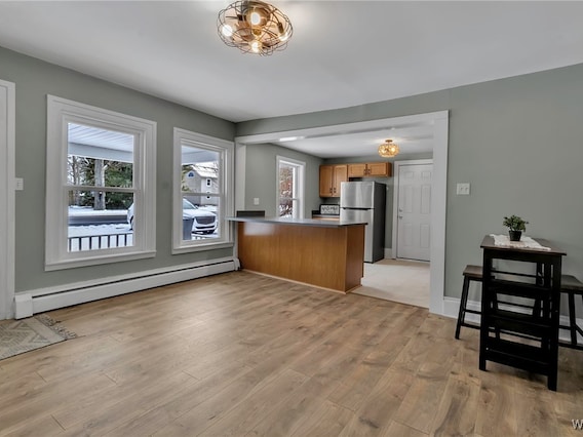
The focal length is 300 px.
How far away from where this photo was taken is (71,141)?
10.6 feet

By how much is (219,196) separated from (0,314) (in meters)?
2.75

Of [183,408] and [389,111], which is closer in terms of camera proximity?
[183,408]

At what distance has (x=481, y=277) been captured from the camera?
2223 millimetres

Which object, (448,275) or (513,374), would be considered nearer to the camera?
(513,374)

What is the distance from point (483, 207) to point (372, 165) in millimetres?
3822

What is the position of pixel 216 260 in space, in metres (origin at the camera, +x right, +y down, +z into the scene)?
(-1.16, 0.64, 4.71)

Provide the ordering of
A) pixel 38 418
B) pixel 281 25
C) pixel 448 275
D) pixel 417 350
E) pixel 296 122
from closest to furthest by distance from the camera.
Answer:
1. pixel 38 418
2. pixel 281 25
3. pixel 417 350
4. pixel 448 275
5. pixel 296 122

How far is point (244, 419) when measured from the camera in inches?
61.2

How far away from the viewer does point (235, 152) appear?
4890 millimetres

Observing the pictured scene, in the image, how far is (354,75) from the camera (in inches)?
115

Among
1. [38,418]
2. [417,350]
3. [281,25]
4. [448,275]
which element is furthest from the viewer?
[448,275]

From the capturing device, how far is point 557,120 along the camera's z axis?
2.54 m

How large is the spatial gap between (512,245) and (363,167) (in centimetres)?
486

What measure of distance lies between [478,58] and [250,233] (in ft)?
11.9

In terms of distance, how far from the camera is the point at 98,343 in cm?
239

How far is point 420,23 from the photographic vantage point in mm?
2039

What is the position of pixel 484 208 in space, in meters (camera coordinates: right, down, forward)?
(1.90, -0.10, 2.87)

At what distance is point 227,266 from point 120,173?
6.59ft

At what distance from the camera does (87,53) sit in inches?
108

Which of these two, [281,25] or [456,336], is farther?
[456,336]

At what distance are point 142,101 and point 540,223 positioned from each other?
14.5 ft

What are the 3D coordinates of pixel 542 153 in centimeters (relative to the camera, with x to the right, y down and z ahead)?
(226, -59, 261)
